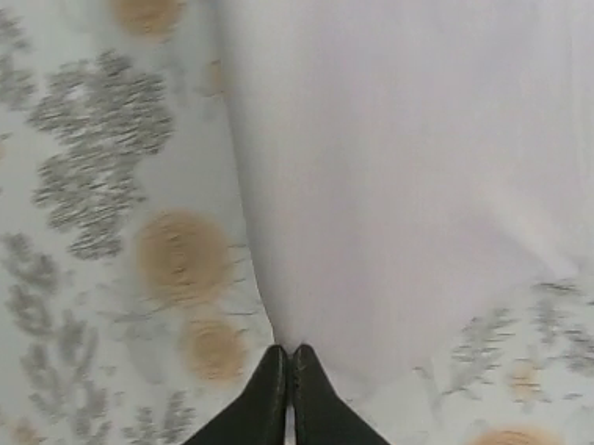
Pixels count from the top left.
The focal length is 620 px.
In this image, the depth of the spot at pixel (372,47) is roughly 23.8 cm.
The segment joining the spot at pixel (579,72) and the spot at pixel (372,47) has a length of 7.6 cm.
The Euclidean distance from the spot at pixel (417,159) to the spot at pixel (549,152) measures 4.9 cm.
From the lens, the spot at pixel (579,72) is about 23.0 cm away.
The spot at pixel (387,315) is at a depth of 24.5 cm.
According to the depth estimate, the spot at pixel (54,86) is 25.8 cm from the camera.
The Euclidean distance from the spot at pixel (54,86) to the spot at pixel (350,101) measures 12.2 cm.
